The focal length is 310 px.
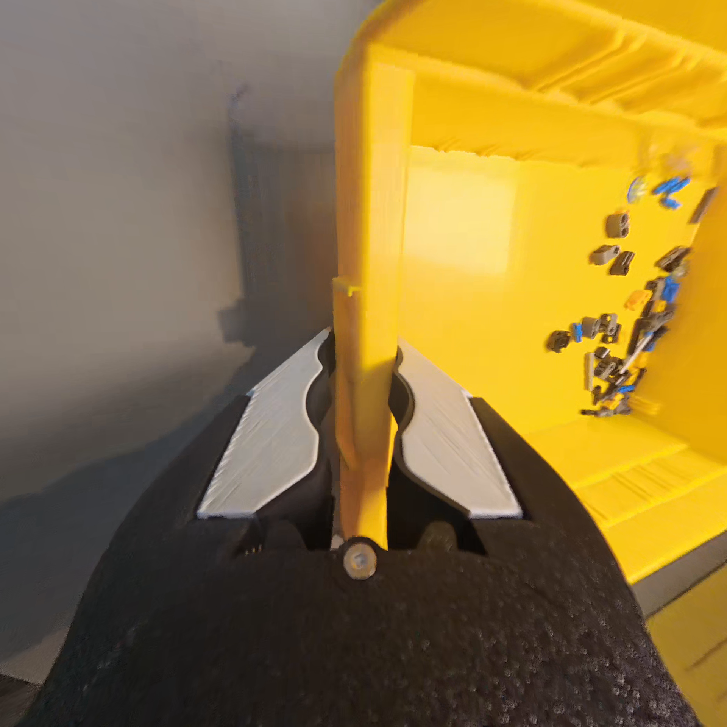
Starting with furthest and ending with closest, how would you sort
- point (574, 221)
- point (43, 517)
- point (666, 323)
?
point (666, 323) → point (574, 221) → point (43, 517)

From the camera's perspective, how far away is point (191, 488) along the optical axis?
6.7 centimetres

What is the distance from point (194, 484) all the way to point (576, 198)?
0.23 m

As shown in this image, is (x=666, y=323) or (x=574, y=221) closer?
(x=574, y=221)

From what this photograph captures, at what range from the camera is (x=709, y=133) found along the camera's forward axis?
0.451 ft

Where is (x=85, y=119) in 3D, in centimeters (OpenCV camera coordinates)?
(-9.7, -8.5, 10.6)

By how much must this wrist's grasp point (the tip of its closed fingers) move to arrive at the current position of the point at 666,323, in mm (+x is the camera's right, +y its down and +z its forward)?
(247, -18, 96)

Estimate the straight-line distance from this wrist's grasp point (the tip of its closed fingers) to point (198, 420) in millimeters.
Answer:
99

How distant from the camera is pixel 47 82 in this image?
3.95 inches

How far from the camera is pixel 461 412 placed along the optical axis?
0.290ft

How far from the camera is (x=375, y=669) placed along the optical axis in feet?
0.13

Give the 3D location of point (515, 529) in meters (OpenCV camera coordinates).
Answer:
(0.030, 0.033, 0.060)

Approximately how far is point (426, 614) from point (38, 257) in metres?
0.17

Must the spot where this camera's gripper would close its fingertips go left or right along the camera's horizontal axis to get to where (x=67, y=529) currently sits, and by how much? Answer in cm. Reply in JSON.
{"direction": "left", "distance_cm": 15.6}

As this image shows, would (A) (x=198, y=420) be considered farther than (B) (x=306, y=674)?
Yes

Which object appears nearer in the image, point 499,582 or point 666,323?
point 499,582

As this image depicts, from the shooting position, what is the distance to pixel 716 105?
115mm

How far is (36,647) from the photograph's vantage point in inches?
7.16

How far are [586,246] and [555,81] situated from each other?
0.14 m

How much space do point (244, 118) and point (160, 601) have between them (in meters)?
0.15

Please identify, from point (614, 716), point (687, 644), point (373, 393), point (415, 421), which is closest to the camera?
point (614, 716)

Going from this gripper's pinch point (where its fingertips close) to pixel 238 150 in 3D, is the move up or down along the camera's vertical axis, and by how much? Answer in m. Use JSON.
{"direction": "up", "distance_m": 0.072}

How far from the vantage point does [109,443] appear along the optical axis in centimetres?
15.1

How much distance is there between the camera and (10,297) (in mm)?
118

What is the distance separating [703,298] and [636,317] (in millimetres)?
43

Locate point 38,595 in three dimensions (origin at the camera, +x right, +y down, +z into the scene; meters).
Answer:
(-0.181, 0.129, 0.169)

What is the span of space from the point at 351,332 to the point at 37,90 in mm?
130
